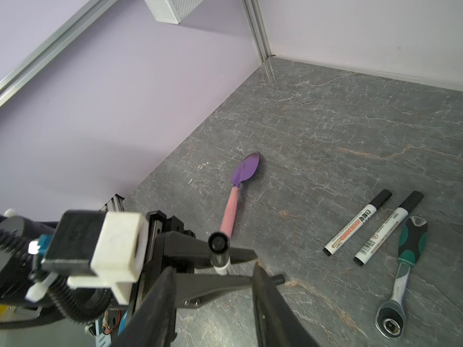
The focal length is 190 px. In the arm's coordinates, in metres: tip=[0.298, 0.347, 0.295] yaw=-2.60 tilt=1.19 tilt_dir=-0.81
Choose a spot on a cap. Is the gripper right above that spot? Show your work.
Cap: at (382, 197)
Going straight down, the gripper lands at: (300, 318)
Offset right in the picture ≈ 0.164 m
Offset up in the picture ≈ 0.144 m
Picture right, in the arm's axes = (cos(yaw), sin(yaw)) = (cos(-2.60), sin(-2.60)) = (-0.857, -0.516)
Picture up, in the arm's axes = (-sin(yaw), cos(yaw)) = (0.516, -0.857)
Move = offset right · picture right + offset up · picture up = 0.164 · (-0.857, -0.516) + 0.144 · (0.516, -0.857) = (-0.066, -0.208) m
Goal = tip + move = (0.298, 0.347) + (-0.066, -0.208) = (0.232, 0.139) m
Length of the move = √((-0.066)² + (-0.208)²) = 0.218 m
Lined up (within 0.02 m)? 0.218 ≥ 0.02, so no
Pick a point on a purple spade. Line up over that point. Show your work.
Purple spade: at (245, 170)
Going straight down, the gripper lands at: (300, 318)
Offset right in the picture ≈ -0.048 m
Offset up in the picture ≈ 0.259 m
Picture right, in the arm's axes = (cos(yaw), sin(yaw)) = (cos(-2.60), sin(-2.60)) = (-0.857, -0.516)
Picture up, in the arm's axes = (-sin(yaw), cos(yaw)) = (0.516, -0.857)
Move = offset right · picture right + offset up · picture up = -0.048 · (-0.857, -0.516) + 0.259 · (0.516, -0.857) = (0.175, -0.197) m
Goal = tip + move = (0.298, 0.347) + (0.175, -0.197) = (0.473, 0.150) m
Length of the move = √(0.175² + (-0.197)²) = 0.264 m
Lined up to begin with (within 0.02 m)? 0.264 ≥ 0.02, so no
